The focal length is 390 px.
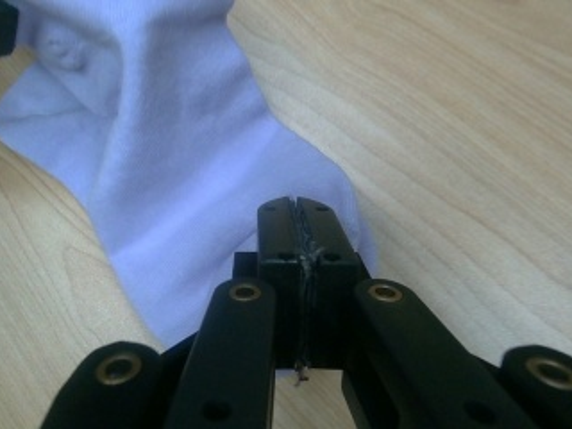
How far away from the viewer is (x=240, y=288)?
0.238 feet

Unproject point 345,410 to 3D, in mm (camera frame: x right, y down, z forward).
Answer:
(21, 68, 136)

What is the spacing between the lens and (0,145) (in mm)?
166

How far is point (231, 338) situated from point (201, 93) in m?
0.090

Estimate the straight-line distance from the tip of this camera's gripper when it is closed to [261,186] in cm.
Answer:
3.8

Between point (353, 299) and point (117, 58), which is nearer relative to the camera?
point (353, 299)

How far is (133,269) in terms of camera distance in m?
0.137

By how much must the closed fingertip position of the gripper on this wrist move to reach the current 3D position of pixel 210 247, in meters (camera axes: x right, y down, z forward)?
(-0.026, 0.005, 0.021)

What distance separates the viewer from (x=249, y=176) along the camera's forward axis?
0.484 ft

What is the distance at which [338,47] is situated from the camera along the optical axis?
180 mm

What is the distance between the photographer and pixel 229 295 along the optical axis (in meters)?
0.070

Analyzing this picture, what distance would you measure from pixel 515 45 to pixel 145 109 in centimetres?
16.4

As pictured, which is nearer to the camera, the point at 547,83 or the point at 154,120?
the point at 154,120

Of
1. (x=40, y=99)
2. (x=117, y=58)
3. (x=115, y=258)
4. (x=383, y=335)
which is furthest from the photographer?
(x=40, y=99)

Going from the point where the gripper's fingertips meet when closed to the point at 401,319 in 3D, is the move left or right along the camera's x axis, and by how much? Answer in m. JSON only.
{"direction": "right", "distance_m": 0.020}

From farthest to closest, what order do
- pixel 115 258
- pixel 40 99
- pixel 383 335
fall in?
pixel 40 99 → pixel 115 258 → pixel 383 335

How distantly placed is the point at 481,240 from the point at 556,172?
0.141 ft

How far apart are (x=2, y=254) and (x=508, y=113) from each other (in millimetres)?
220

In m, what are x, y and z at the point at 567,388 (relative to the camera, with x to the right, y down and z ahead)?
(0.038, 0.023, 0.055)

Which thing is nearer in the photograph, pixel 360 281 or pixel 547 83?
pixel 360 281

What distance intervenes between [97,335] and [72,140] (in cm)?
8.4

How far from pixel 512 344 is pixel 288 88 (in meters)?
0.132

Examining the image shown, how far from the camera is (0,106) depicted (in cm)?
16.7

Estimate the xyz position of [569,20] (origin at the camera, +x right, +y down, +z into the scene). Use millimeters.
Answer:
(126, -87, 184)

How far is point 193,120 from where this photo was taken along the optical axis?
12.9 cm

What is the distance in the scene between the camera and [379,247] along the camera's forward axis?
15.4cm

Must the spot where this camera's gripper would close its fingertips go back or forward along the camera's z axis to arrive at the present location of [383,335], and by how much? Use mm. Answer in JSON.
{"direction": "back", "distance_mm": 51}
